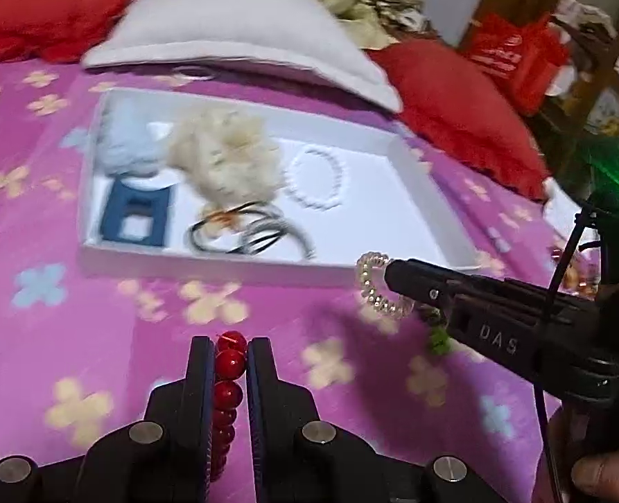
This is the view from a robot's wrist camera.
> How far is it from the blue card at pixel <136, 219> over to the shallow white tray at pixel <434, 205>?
approx. 301mm
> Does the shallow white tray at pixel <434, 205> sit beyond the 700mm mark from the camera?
no
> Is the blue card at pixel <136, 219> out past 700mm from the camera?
no
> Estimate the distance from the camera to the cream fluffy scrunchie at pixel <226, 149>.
approx. 346mm
